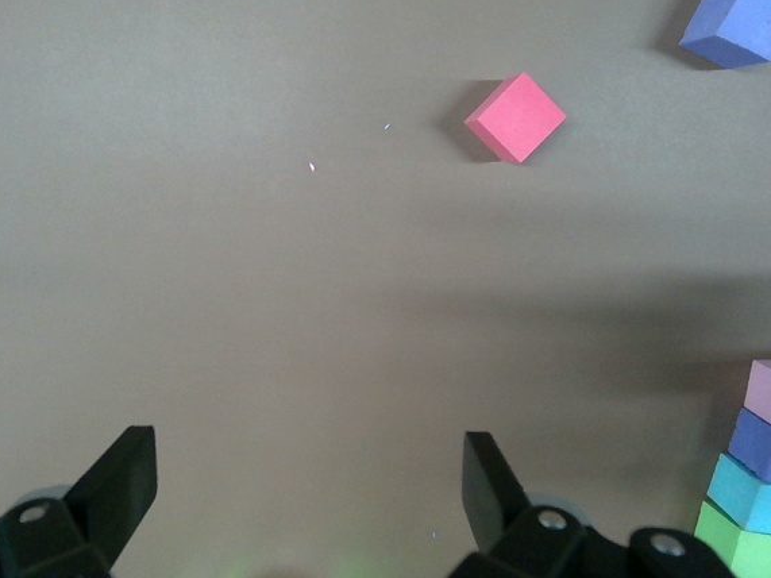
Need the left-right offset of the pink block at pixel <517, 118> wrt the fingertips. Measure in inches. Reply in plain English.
It comes to 6.9 inches right.
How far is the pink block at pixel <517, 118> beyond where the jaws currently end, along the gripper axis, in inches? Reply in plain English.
It's 13.5 inches.
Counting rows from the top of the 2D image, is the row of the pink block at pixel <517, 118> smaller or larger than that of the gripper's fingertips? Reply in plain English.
The row number is smaller for the pink block at pixel <517, 118>.
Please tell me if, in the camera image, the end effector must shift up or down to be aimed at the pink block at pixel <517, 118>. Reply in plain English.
Up from the camera's view.
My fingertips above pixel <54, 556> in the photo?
Yes.
